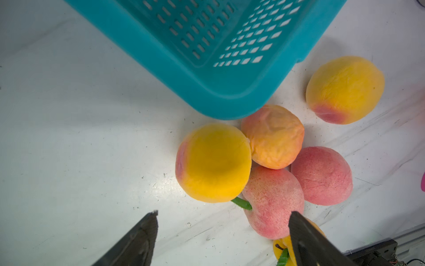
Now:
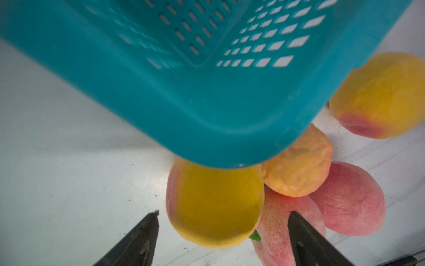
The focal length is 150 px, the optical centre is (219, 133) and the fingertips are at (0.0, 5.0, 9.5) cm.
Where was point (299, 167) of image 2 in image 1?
[277, 141]
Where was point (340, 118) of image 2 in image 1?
[314, 109]
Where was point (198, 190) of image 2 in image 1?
[202, 153]
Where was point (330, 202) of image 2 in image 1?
[308, 177]
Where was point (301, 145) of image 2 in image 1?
[279, 124]
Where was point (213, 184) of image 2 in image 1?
[213, 148]
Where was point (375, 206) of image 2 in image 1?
[342, 177]
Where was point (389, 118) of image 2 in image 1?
[347, 105]
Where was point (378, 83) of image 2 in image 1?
[337, 79]
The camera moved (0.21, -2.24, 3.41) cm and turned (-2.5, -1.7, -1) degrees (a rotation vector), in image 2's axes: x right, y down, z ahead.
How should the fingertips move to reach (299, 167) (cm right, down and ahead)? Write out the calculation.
In image 1: (277, 141)
Lens distortion: small
With the camera's turn undone = (277, 141) rotated by (2.5, 1.7, 1) degrees = (282, 136)
Disparity in y = 136 - 167 = -31 px
Pixels from centre = 136 - 133 = 3 px
Depth = (focal length * move down - pixels from centre * move ahead) / disparity = (150 * (-2.24) - 3 * 3.41) / (-31) = (-336 - 10.23) / (-31) = -346.23 / (-31) = 11.2 cm
Right of the camera: about 5.9 cm
Down from the camera: about 2.4 cm
Offset = (right, down, depth) - fingertips = (5.9, 2.4, 11.2) - (0.0, 5.0, 9.5) = (5.9, -2.6, 1.7) cm
Between the fingers? no
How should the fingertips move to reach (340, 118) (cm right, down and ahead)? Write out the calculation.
In image 1: (314, 109)
Lens distortion: small, but non-square pixels can throw off triangulation
Depth: about 16.3 cm
Right of the camera = (x - centre x) * depth / focal length = (340 - 219) * 16.3 / 150 = 13.1 cm
Down from the camera = (y - centre y) * depth / focal length = (118 - 133) * 16.3 / 150 = -1.6 cm
Offset = (right, down, depth) - fingertips = (13.1, -1.6, 16.3) - (0.0, 5.0, 9.5) = (13.1, -6.6, 6.8) cm
Between the fingers? no
